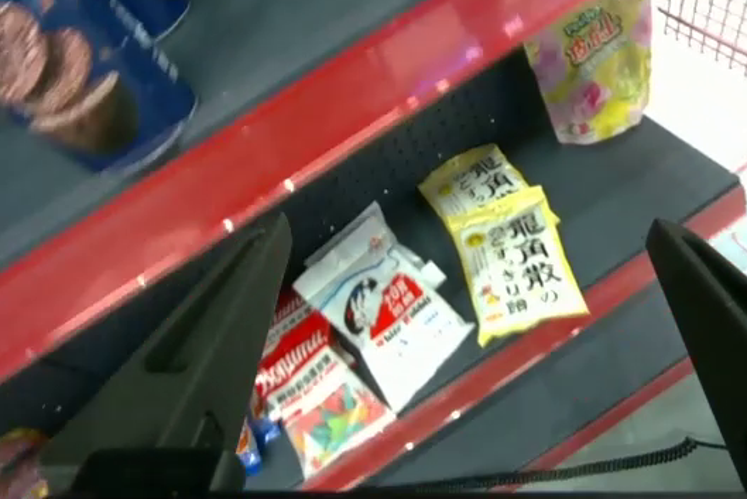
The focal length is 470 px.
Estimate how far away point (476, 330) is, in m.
0.57
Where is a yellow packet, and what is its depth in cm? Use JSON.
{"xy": [524, 287], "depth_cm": 55.8}
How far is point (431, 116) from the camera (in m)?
0.65
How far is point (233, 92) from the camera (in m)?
0.23
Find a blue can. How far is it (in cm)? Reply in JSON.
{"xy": [106, 103], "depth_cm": 19.2}
